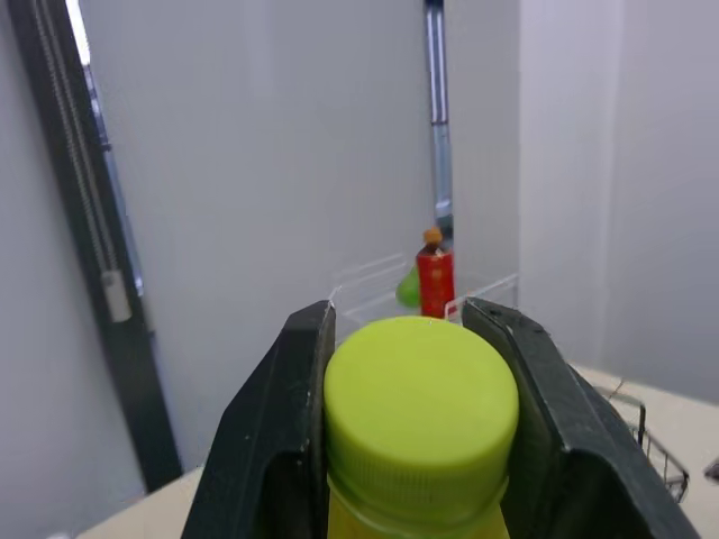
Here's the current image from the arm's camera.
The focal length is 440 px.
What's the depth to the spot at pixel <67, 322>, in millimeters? ~657 mm
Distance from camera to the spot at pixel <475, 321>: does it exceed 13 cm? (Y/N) N
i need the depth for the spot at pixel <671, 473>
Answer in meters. ~0.55 m
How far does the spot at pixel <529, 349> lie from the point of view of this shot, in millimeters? ~73 mm
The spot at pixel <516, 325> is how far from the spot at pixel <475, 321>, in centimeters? ~1 cm
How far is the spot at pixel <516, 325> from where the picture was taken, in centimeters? ~8 cm
